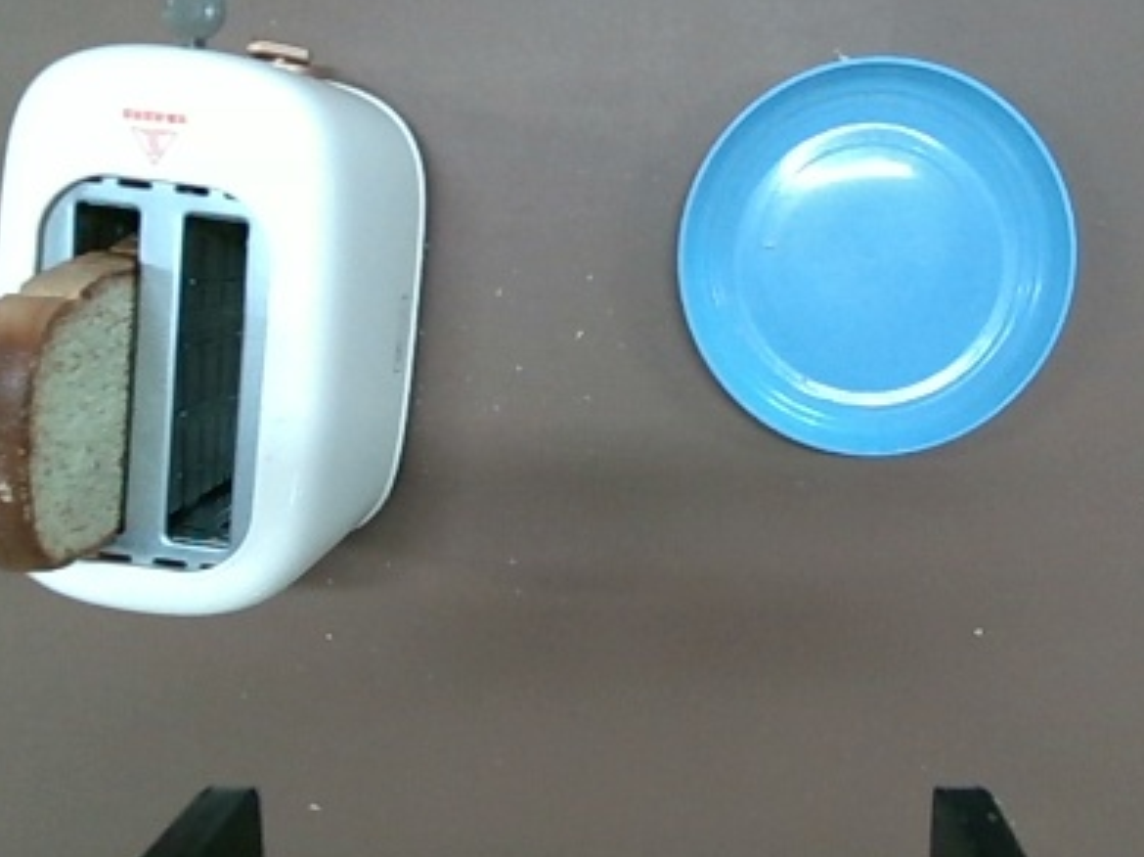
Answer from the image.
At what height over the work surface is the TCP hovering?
roughly 43.9 centimetres
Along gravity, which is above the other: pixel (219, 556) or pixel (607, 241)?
pixel (219, 556)
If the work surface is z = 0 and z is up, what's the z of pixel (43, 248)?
roughly 15.9 centimetres
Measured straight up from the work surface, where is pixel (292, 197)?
roughly 15.9 centimetres
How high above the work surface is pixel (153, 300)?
roughly 15.6 centimetres
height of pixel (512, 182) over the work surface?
roughly 0.0 centimetres
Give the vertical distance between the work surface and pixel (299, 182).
roughly 15.9 centimetres
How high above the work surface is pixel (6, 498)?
roughly 23.3 centimetres
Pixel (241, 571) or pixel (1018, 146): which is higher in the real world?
pixel (241, 571)
